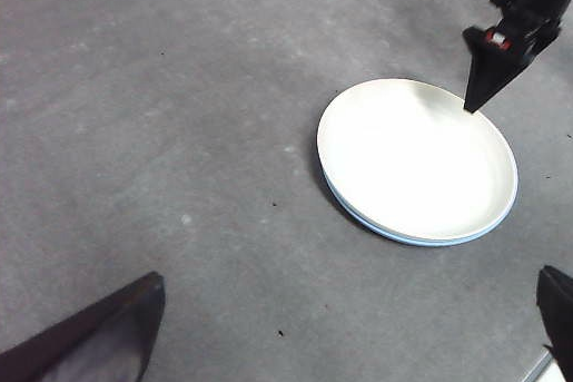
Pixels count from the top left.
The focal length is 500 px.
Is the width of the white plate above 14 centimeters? Yes.
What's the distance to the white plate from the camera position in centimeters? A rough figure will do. 52
